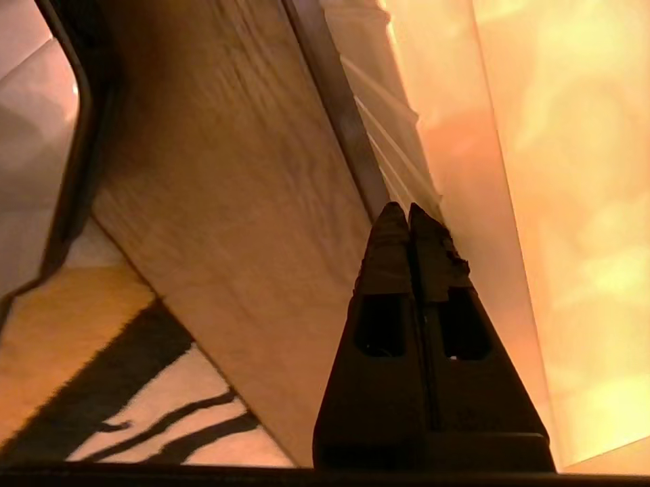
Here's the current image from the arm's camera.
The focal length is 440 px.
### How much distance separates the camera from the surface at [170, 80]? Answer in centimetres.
48 cm

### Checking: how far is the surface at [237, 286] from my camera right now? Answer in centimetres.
60 cm

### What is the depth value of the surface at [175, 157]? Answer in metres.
0.52 m

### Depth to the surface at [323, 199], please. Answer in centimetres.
56 cm

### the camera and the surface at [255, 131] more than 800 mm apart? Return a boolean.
False

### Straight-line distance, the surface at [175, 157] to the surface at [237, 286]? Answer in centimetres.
19 cm

